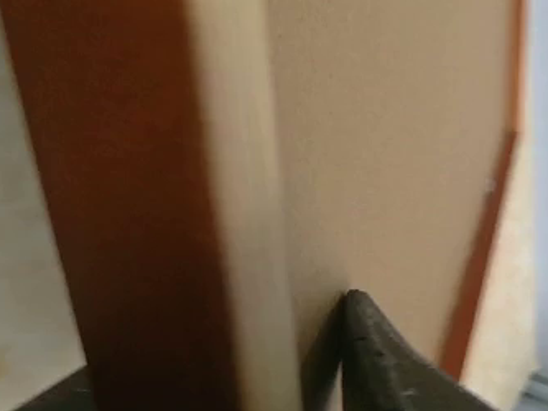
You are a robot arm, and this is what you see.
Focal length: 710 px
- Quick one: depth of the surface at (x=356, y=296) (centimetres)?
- 13.8 cm
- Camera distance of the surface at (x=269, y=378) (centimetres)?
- 7.8 cm
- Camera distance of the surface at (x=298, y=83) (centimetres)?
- 11.3 cm
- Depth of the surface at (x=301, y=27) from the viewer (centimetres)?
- 11.4 cm
